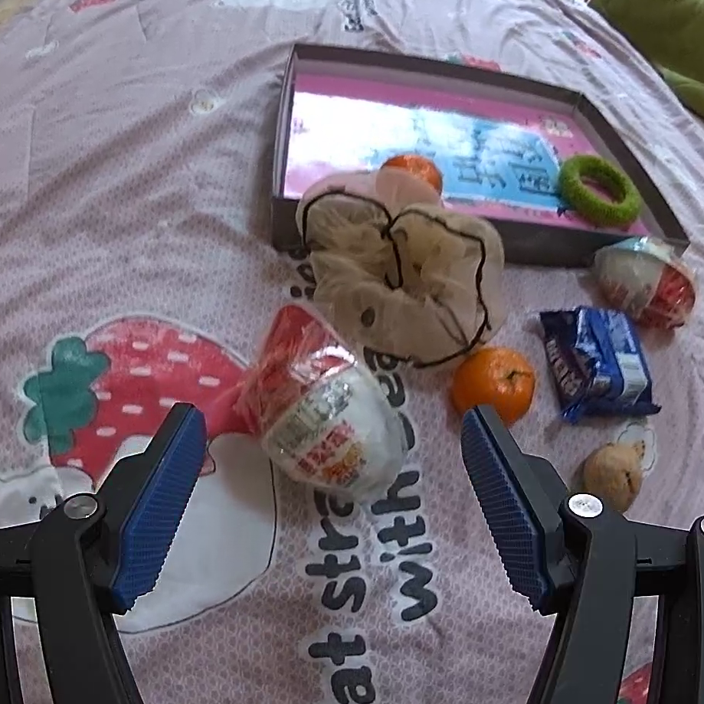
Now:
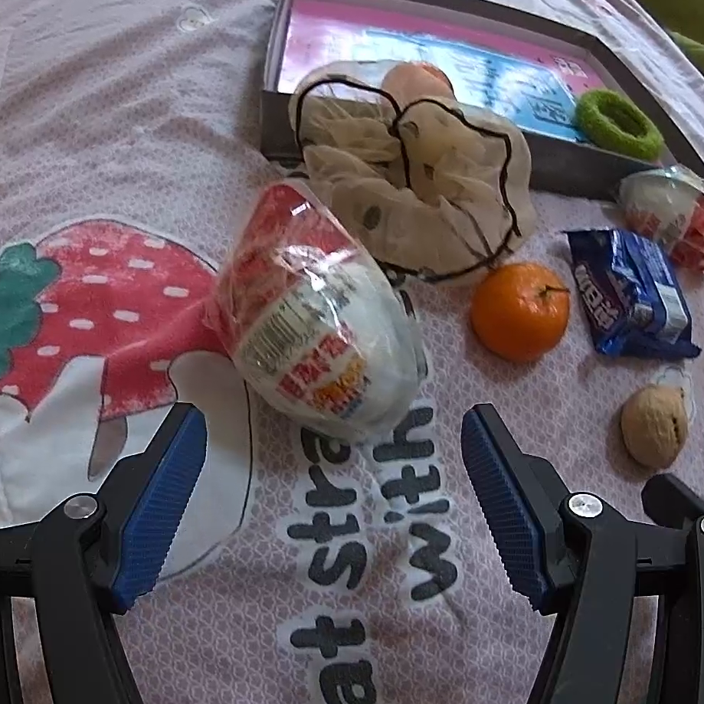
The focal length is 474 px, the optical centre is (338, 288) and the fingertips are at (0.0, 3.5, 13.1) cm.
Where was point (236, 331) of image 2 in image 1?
[263, 426]
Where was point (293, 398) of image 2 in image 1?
[307, 474]
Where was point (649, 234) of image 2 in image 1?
[617, 303]
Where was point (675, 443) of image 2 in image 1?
[628, 492]
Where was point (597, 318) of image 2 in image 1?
[563, 386]
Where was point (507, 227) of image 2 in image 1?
[480, 322]
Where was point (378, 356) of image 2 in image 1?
[370, 443]
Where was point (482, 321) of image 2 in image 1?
[460, 398]
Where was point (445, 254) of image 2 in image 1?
[429, 345]
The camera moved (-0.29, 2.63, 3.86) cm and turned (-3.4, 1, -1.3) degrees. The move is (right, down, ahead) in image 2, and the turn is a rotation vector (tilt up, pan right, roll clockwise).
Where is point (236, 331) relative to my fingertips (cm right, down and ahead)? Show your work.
Match in image 1: (263, 426)
Lens distortion: small
Corrected for the turn = (263, 426) rotated by (3.4, -1, 1.3) degrees = (253, 395)
Disparity in y = 395 - 331 = 64 px
Pixels from centre = 395 - 288 = 107 px
Depth = (focal length * move down - pixels from centre * move ahead) / disparity = (474 * 2.63 - 107 * 3.86) / 64 = (1246.62 - 413.02) / 64 = 833.6 / 64 = 13.0 cm
Right of the camera = (x - centre x) * depth / focal length = (236 - 338) * 13.0 / 474 = -2.8 cm
Down from the camera = (y - centre y) * depth / focal length = (331 - 288) * 13.0 / 474 = 1.2 cm
From the fingertips = (right, down, depth) - fingertips = (-2.8, 1.2, 13.0) - (0.0, 3.5, 13.1) = (-2.8, -2.3, -0.1) cm
Would closing now pinch that exact spot? no
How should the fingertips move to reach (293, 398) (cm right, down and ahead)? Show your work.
Match in image 1: (307, 474)
Lens distortion: too large to triangulate
Estimated depth ~ 12.1 cm
Right of the camera = (x - centre x) * depth / focal length = (293 - 338) * 12.1 / 474 = -1.1 cm
Down from the camera = (y - centre y) * depth / focal length = (398 - 288) * 12.1 / 474 = 2.8 cm
From the fingertips = (right, down, depth) - fingertips = (-1.1, 2.8, 12.1) - (0.0, 3.5, 13.1) = (-1.1, -0.7, -1.0) cm
Would closing now pinch that exact spot? yes
